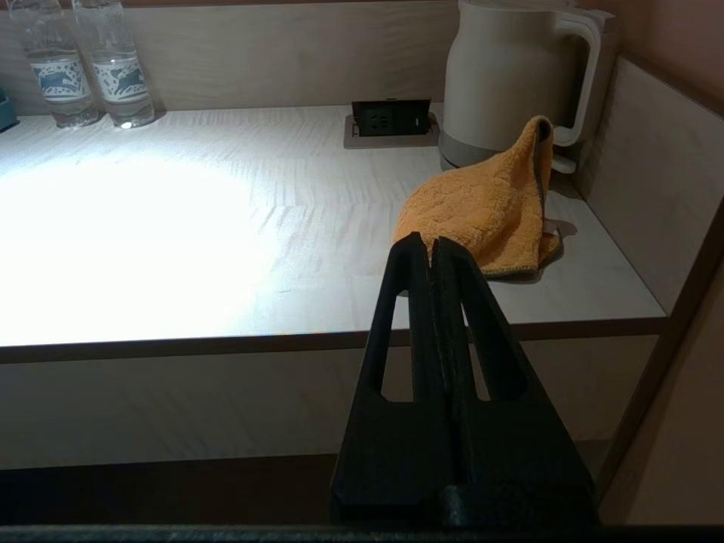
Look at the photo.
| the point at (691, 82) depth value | 354 mm |
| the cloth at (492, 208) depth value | 412 mm |
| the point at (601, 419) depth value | 445 mm |
